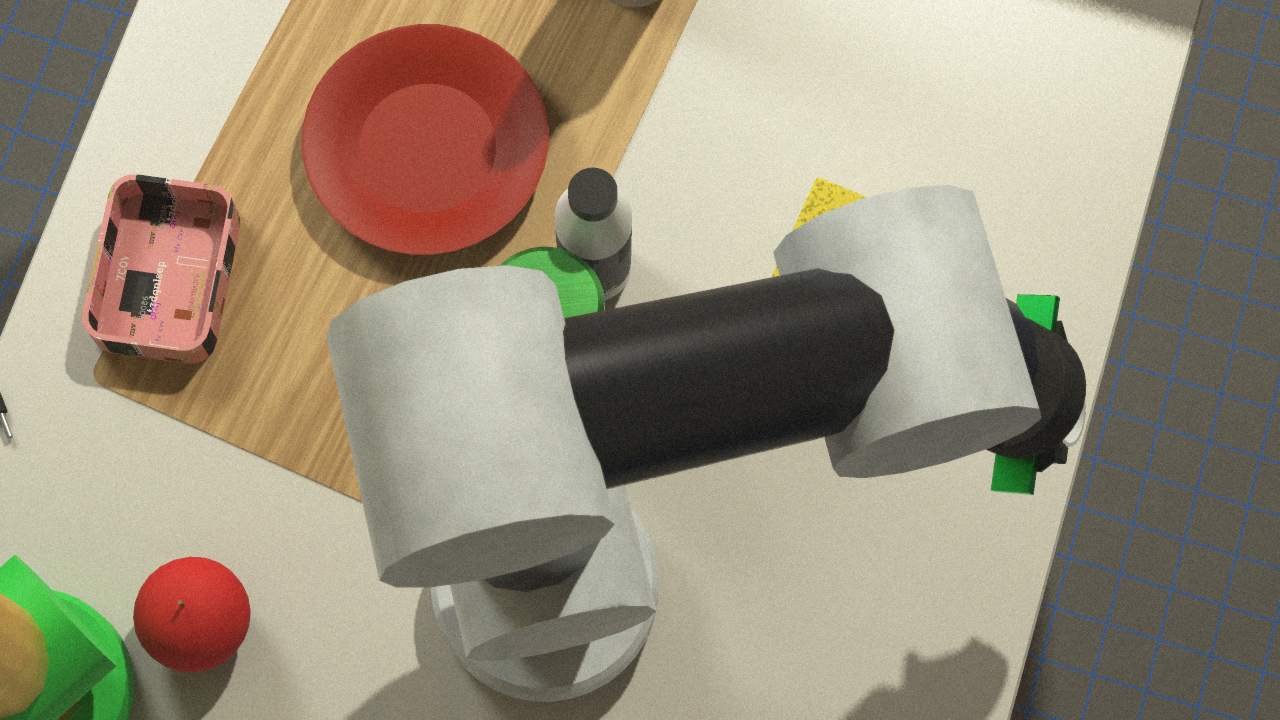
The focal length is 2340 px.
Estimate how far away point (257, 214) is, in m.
1.55
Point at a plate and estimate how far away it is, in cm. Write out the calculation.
Location: (425, 139)
Opposite edges: (308, 178), (541, 100)
Span in pixels = √((541 − 308)² + (178 − 100)²) = 246 px
Physical span ≈ 16.2 cm
Depth = focal length × physical span ÷ span in pixels = 2340 × 16.2 ÷ 246 = 154.1 cm
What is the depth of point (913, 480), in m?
1.51
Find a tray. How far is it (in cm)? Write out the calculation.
Location: (161, 269)
Opposite edges: (143, 357), (179, 180)
Span in pixels = √((179 − 143)² + (357 − 180)²) = 181 px
Physical span ≈ 12.0 cm
Depth = focal length × physical span ÷ span in pixels = 2340 × 12.0 ÷ 181 = 155.1 cm
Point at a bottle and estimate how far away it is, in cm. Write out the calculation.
Location: (597, 227)
Opposite edges: (556, 234), (631, 234)
Span in pixels = 631 − 556 = 75 px
Physical span ≈ 4.6 cm
Depth = focal length × physical span ÷ span in pixels = 2340 × 4.6 ÷ 75 = 143.5 cm
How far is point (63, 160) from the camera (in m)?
2.55
